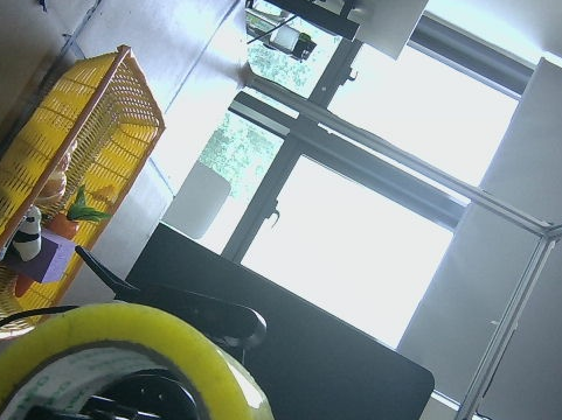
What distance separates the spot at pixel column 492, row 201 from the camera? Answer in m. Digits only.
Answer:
1.45
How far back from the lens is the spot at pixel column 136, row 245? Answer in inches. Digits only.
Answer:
52
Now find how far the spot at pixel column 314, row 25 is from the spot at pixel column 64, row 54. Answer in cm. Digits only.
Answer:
76
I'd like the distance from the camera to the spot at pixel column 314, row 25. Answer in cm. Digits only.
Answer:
129
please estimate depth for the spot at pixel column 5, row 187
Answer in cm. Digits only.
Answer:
61
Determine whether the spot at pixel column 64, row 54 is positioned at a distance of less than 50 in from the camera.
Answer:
yes
